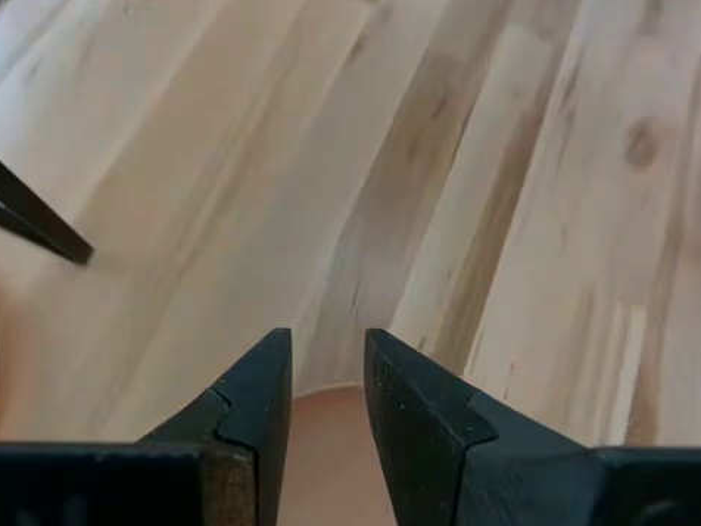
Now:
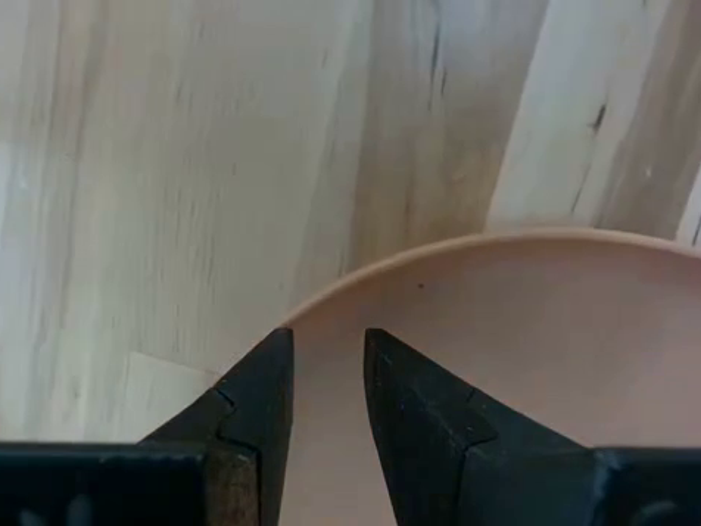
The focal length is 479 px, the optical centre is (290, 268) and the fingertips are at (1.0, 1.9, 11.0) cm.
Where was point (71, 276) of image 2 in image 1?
[137, 369]
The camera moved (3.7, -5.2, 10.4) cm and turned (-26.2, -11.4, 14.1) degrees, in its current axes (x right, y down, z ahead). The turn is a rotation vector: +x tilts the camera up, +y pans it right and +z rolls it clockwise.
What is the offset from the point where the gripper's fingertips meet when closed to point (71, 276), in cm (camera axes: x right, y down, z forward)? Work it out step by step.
Same point in image 1: (137, 369)
Lens distortion: small
With the camera's turn undone = (137, 369) rotated by (26.2, 11.4, -14.1) degrees = (239, 170)
Disparity in x = 239 - 71 = 168 px
Pixels from centre = 239 - 290 = -51 px
Depth = (focal length × move right - pixels from centre × move ahead) / disparity = (479 × 3.7 - (-51) × 10.4) / 168 = (1772.3 - (-530.4)) / 168 = 2302.7 / 168 = 13.7 cm
Right of the camera = (x - centre x) × depth / focal length = (71 - 290) × 13.7 / 479 = -6.3 cm
Down from the camera = (y - centre y) × depth / focal length = (276 - 268) × 13.7 / 479 = 0.2 cm
Offset = (right, down, depth) - fingertips = (-6.3, 0.2, 13.7) - (1.0, 1.9, 11.0) = (-7.3, -1.7, 2.7) cm
Is that point where the fingertips would close? no
